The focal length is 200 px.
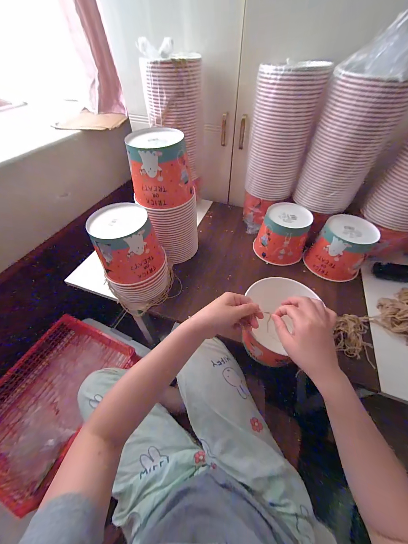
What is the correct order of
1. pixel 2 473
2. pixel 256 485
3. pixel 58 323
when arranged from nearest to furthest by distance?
pixel 256 485 < pixel 2 473 < pixel 58 323

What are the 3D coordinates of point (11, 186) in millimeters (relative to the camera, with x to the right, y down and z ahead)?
(-638, -284, 666)

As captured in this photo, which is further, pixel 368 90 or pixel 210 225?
pixel 210 225

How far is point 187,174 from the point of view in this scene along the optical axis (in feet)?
1.64

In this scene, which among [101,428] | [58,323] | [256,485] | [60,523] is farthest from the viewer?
[58,323]

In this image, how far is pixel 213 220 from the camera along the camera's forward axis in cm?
83.2

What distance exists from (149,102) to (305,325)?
733 millimetres

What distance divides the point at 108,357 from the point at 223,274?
0.69m

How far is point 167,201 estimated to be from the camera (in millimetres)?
505

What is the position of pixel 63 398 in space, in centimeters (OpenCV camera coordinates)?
(-55.0, 49.5, 78.5)

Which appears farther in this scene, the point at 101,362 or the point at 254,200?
the point at 101,362

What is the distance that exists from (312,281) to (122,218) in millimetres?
564

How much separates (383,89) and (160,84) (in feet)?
1.69

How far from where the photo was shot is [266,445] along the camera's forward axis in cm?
40.3

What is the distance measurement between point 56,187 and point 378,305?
3.977 feet

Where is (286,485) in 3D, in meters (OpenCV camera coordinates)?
(0.157, 0.406, 0.382)

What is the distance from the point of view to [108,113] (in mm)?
1014

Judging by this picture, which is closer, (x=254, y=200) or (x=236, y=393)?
(x=236, y=393)

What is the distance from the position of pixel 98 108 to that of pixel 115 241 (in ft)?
3.30

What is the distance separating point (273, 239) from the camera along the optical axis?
24.07 inches

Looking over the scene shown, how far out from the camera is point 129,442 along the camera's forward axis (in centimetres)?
49.5

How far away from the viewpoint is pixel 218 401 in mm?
411

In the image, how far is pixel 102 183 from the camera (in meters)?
1.00
